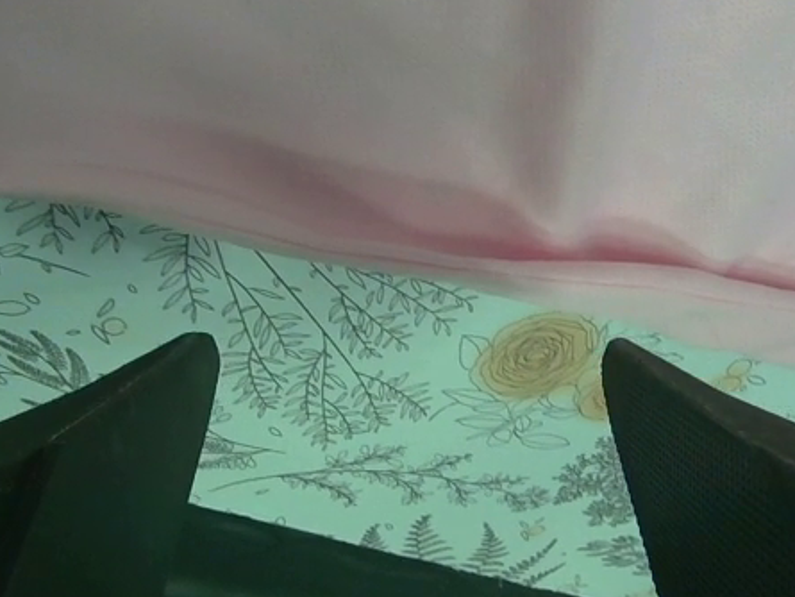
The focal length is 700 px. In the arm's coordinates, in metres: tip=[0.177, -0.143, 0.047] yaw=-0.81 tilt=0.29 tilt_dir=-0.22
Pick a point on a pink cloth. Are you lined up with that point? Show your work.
Pink cloth: at (663, 83)
Going straight down, the gripper lands at: (375, 267)
Error right in the image: about 0.068 m
Error up in the image: about 0.041 m
Image right, in the arm's axes = (cos(yaw), sin(yaw)) = (cos(-0.81), sin(-0.81)) = (0.689, -0.724)
Image up, in the arm's axes = (-sin(yaw), cos(yaw)) = (0.724, 0.689)
Move = error right * image right + error up * image up = 0.068 * (0.689, -0.724) + 0.041 * (0.724, 0.689) = (0.077, -0.021) m
Goal = tip + move = (0.177, -0.143) + (0.077, -0.021) = (0.254, -0.164) m
Distance to move = sqrt(0.077^2 + (-0.021)^2) = 0.080 m
Lined up (within 0.02 m)? 0.080 >= 0.02, so no
